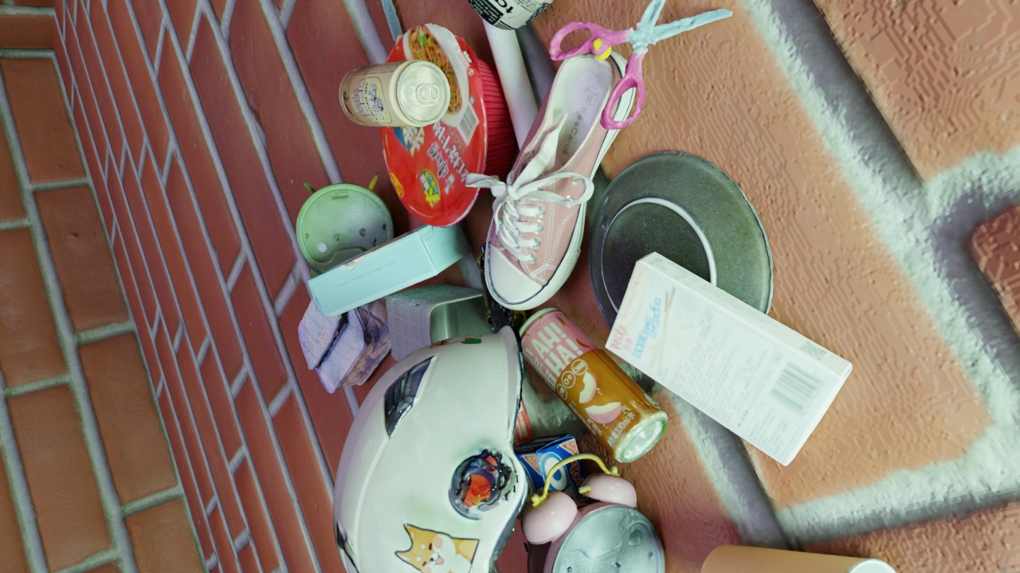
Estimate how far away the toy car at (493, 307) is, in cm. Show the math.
Edge pixels: (480, 247), (523, 323)
Actual size ≈ 8.8 cm
Apparent size = √((523 − 480)² + (323 − 247)²) = 87 px
Focal length ≈ 730 px
Distance = focal length × actual size / apparent size = 730 × 8.8 / 87 = 73.8 cm
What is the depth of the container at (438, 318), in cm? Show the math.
Edge pixels: (388, 329), (484, 300)
Actual size ≈ 10.9 cm
Apparent size = √((484 − 388)² + (329 − 300)²) = 100 px
Distance = focal length × actual size / apparent size = 730 × 10.9 / 100 = 79.6 cm
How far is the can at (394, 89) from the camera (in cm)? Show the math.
Edge pixels: (338, 93), (450, 93)
Actual size ≈ 10.5 cm
Apparent size = 450 − 338 = 112 px
Distance = focal length × actual size / apparent size = 730 × 10.5 / 112 = 68.4 cm
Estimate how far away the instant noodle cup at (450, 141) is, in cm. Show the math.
Edge pixels: (414, 26), (462, 220)
Actual size ≈ 19.8 cm
Apparent size = √((462 − 414)² + (220 − 26)²) = 200 px
Distance = focal length × actual size / apparent size = 730 × 19.8 / 200 = 72.3 cm
